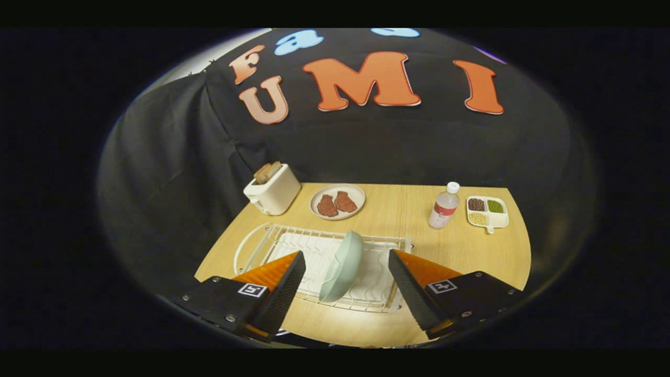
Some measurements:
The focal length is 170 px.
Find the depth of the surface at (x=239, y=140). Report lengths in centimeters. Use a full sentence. Along the camera's viewing axis, the surface at (x=239, y=140) is 76.4 centimeters out.
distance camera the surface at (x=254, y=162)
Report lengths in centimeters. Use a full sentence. Looking through the camera, the surface at (x=254, y=162) is about 84.9 centimeters away.
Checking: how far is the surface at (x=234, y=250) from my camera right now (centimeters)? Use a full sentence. The depth of the surface at (x=234, y=250) is 53.0 centimeters.
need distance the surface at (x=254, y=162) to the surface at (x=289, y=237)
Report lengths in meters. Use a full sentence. Between the surface at (x=254, y=162) and the surface at (x=289, y=237), the distance is 0.586 meters.
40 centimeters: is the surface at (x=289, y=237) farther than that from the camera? yes
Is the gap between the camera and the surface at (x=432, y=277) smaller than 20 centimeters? yes
